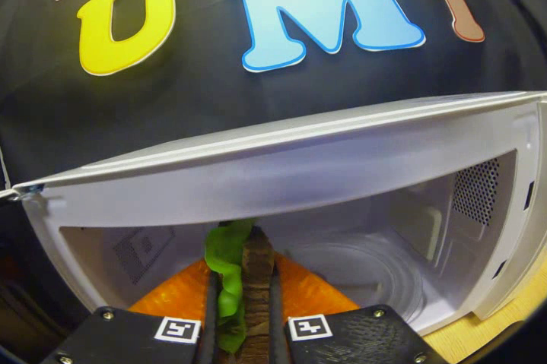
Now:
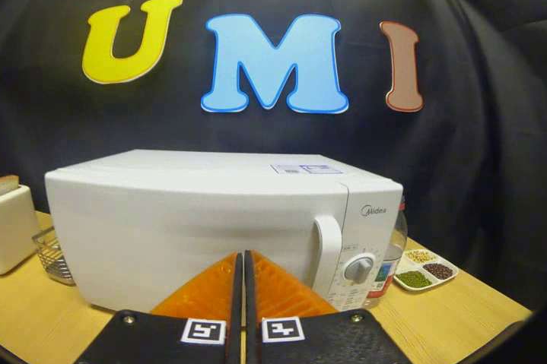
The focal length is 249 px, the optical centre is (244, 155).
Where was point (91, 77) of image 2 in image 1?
[95, 72]
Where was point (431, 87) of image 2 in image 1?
[483, 16]
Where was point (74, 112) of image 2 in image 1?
[83, 117]
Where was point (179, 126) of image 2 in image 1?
[221, 102]
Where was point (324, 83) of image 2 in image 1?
[389, 14]
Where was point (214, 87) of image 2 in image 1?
[255, 42]
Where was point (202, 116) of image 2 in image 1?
[249, 81]
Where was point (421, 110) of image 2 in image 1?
[485, 40]
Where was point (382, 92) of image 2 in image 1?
[446, 22]
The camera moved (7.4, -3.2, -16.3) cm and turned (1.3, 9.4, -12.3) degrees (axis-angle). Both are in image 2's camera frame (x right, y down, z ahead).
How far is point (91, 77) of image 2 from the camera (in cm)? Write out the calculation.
Same point in image 1: (95, 72)
Lens distortion: too large to triangulate
Depth by eye ≈ 57.1 cm
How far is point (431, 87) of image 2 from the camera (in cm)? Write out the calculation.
Same point in image 1: (483, 16)
Lens distortion: too large to triangulate
Depth by eye ≈ 55.4 cm
